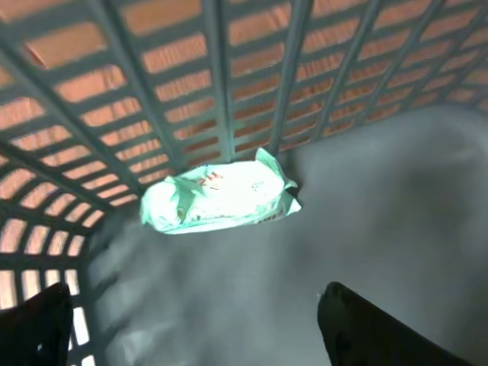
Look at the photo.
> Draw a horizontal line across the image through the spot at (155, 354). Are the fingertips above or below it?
Above
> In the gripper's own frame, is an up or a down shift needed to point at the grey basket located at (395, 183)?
Down
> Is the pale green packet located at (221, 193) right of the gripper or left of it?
Right
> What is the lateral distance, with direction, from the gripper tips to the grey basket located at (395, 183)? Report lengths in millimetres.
162 millimetres right
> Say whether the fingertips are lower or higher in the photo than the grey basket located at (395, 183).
Lower
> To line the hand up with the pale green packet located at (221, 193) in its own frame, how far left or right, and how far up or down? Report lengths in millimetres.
19 millimetres right, 40 millimetres down
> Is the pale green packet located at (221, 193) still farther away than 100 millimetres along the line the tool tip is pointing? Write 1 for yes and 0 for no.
1
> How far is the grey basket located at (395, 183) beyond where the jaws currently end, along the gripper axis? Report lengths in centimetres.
~16.7 centimetres
